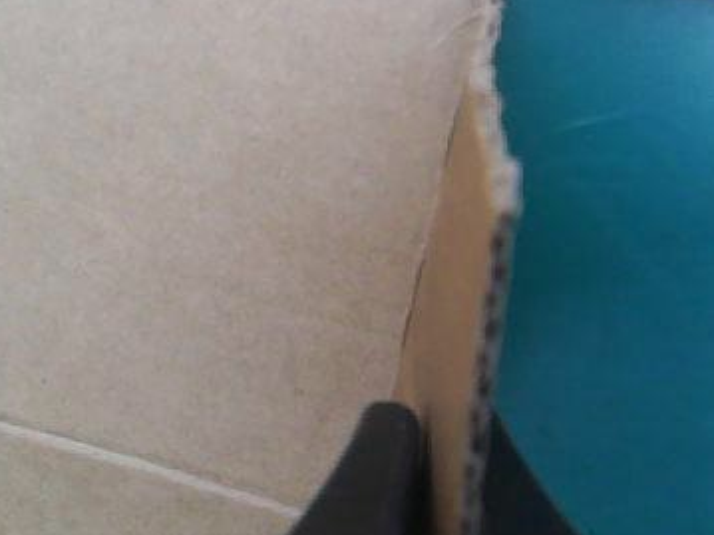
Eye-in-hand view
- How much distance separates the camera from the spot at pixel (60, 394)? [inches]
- Somewhere near 7.4 inches.
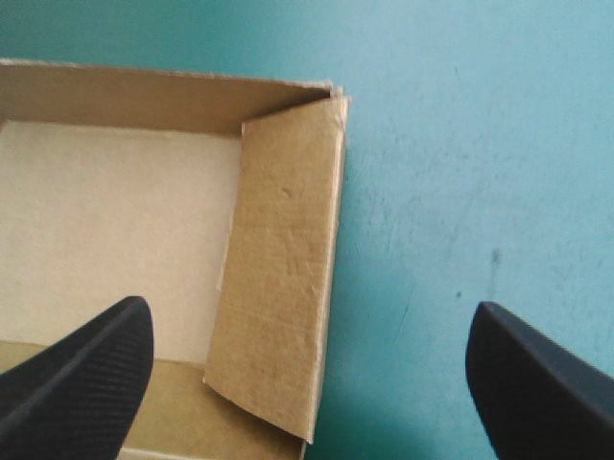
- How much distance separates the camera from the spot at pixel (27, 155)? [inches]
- Somewhere near 15.2 inches.
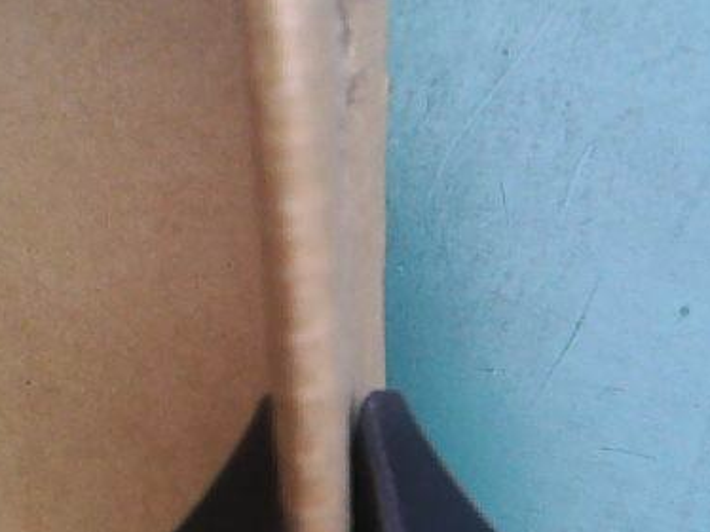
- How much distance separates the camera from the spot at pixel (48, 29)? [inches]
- Somewhere near 6.2 inches.
